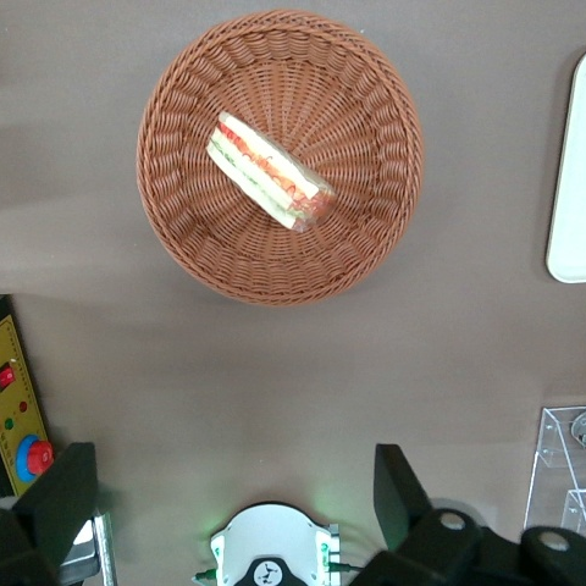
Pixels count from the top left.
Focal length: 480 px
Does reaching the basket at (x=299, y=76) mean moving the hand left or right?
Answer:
right
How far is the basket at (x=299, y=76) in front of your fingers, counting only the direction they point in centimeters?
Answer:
36.6
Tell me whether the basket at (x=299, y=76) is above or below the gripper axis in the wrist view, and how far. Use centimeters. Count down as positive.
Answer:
-22.5
